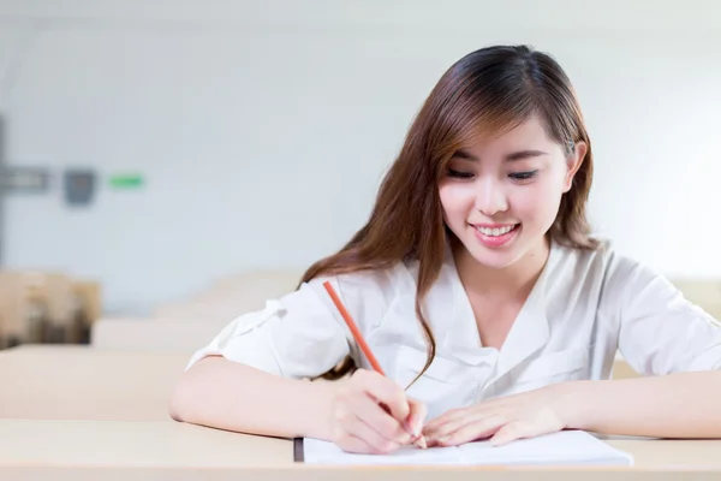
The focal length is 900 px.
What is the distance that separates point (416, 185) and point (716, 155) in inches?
139

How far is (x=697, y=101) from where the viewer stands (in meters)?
4.39

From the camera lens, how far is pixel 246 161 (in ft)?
14.5

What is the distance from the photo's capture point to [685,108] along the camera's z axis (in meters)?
4.39

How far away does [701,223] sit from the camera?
4.41 metres

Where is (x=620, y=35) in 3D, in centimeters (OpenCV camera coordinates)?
(126, -99, 436)

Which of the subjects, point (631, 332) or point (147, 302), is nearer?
point (631, 332)

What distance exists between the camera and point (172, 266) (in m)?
4.42

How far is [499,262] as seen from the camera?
128cm

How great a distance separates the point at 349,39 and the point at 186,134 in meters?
0.92

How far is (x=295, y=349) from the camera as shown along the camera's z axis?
132 centimetres

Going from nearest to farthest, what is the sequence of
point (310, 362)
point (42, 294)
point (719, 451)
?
1. point (719, 451)
2. point (310, 362)
3. point (42, 294)

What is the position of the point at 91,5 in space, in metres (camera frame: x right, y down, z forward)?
(-1.29, -1.13, 4.34)

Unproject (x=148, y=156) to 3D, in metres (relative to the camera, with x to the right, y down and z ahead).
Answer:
(-1.04, -0.41, 4.41)

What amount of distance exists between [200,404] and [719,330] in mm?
729

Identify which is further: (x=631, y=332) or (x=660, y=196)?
(x=660, y=196)

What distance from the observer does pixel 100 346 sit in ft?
7.30

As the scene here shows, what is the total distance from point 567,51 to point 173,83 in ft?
6.30

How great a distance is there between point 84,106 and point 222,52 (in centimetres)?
72

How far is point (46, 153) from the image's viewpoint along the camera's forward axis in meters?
4.41

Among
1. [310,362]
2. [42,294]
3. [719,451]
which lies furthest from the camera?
[42,294]

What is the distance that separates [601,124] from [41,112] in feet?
8.93
